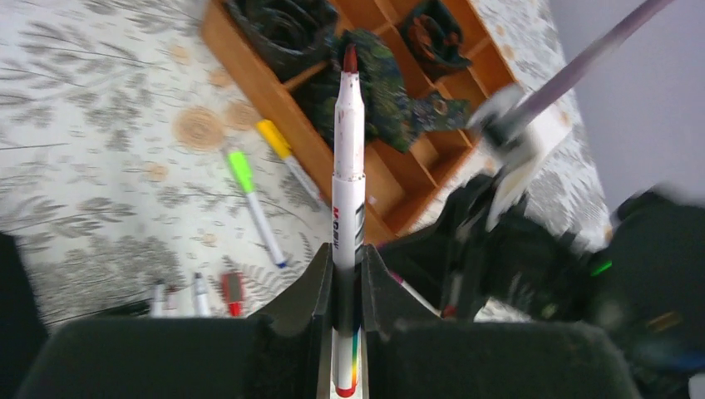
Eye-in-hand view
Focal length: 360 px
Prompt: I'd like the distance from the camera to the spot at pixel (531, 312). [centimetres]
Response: That's 21.3 cm.

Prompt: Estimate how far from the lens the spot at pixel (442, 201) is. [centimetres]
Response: I'd say 44.8 cm.

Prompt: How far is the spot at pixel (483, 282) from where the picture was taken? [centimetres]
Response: That's 22.7 cm.

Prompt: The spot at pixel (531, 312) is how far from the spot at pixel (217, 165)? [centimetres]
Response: That's roughly 26.2 cm.

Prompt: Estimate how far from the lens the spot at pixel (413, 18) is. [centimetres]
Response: Close to 39.3 cm.

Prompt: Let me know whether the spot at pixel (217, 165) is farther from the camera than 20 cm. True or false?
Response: True

